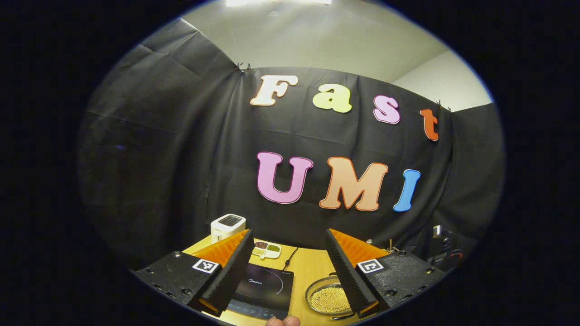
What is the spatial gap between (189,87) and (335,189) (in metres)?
0.96

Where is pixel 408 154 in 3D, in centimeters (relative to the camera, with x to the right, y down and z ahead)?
(68.0, -6.7, 62.5)

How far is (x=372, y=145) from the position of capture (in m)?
0.67

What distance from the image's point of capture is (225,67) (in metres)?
0.71

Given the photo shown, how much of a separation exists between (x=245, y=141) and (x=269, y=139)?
0.15 m

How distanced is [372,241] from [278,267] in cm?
55.6

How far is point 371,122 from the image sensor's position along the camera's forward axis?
672mm

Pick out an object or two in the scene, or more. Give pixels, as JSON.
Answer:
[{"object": "pot", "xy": [328, 296]}, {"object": "cooktop", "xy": [263, 285]}]

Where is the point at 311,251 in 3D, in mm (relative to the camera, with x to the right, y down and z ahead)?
(121, 564, 687)

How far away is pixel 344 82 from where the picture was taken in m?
0.72

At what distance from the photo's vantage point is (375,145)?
66.2 cm

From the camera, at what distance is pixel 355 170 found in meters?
0.68

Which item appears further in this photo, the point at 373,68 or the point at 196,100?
the point at 373,68

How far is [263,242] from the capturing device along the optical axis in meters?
0.71

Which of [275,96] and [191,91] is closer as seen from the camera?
[191,91]

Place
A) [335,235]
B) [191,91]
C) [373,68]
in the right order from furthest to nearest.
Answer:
[373,68]
[191,91]
[335,235]

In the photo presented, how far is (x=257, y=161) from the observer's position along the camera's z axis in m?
0.77

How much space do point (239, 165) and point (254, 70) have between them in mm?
816
